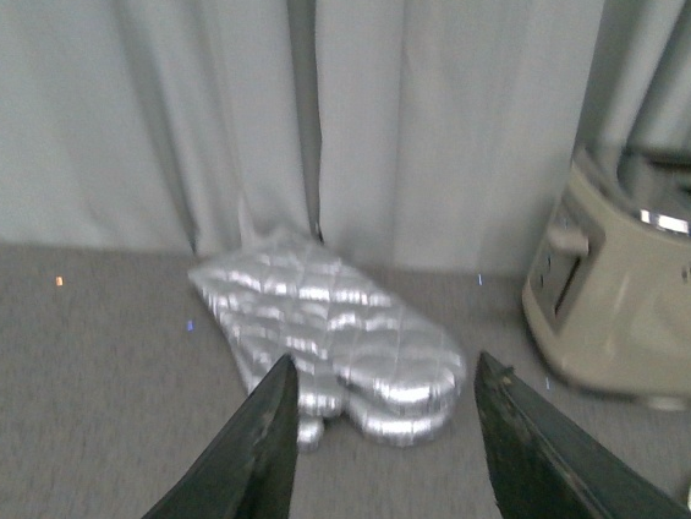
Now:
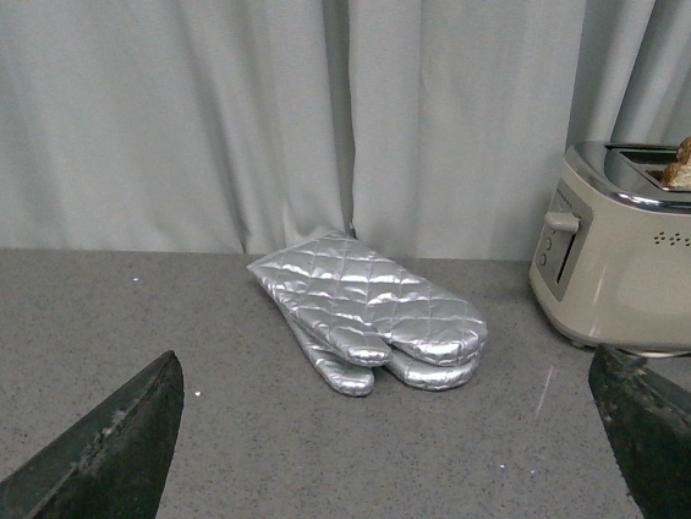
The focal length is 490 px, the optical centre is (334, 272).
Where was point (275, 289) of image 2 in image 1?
[217, 307]
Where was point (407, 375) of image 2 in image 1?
[365, 425]
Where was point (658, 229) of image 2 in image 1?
[686, 260]
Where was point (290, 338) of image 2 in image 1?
[230, 367]
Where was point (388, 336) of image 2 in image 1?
[345, 375]
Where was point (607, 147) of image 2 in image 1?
[625, 151]
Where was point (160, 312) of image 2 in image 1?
[80, 326]
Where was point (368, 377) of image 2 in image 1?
[315, 429]
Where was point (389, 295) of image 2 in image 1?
[353, 318]
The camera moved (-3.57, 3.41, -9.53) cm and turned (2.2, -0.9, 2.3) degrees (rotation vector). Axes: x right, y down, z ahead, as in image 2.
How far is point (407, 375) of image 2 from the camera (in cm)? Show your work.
In image 1: (365, 425)
Lens distortion: small
Without the rotation = (365, 425) rotated by (-2.2, 0.9, -2.3) degrees = (380, 445)
Disparity in y = 445 - 375 = 70 px
Pixels from centre = 445 - 272 = 173 px
Depth = (focal length × move down - pixels from centre × move ahead) / disparity = (490 × 3.41 - 173 × (-9.53)) / 70 = (1670.9 - (-1648.69)) / 70 = 3319.59 / 70 = 47.4 cm
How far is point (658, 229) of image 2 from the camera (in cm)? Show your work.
In image 1: (686, 260)
Lens distortion: small
Without the rotation = (686, 260) rotated by (-2.2, 0.9, -2.3) degrees = (697, 264)
Disparity in x = 697 - 658 = 39 px
Pixels from centre = 697 - 334 = 363 px
Depth = (focal length × move right - pixels from centre × move ahead) / disparity = (490 × (-3.57) - 363 × (-9.53)) / 39 = (-1749.3 - (-3459.39)) / 39 = 1710.09 / 39 = 43.8 cm
